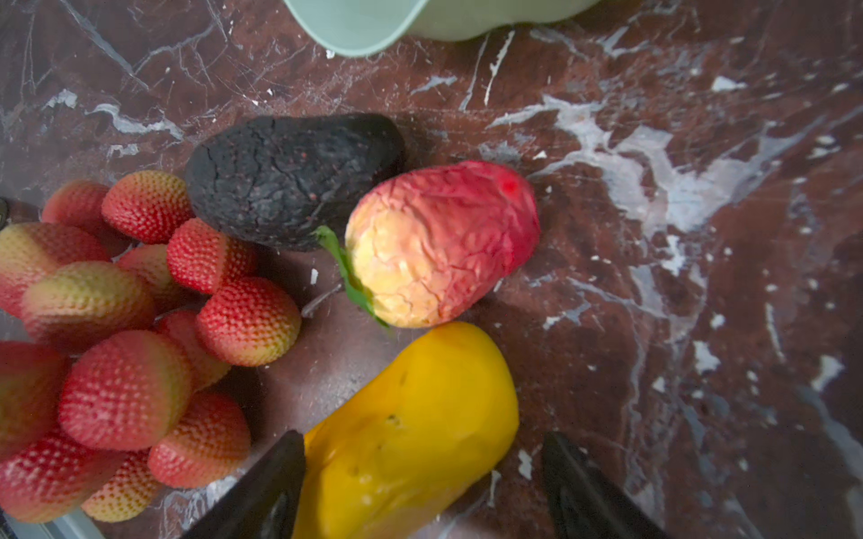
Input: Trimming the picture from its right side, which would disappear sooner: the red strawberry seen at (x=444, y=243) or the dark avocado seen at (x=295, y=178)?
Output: the red strawberry
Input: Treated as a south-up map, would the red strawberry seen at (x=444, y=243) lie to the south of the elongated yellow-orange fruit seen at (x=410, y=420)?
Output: yes
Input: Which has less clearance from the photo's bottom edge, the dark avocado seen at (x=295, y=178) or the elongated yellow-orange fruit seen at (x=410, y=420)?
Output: the elongated yellow-orange fruit
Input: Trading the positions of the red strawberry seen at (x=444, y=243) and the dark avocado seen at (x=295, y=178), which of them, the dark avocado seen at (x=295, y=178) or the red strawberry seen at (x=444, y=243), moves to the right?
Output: the dark avocado
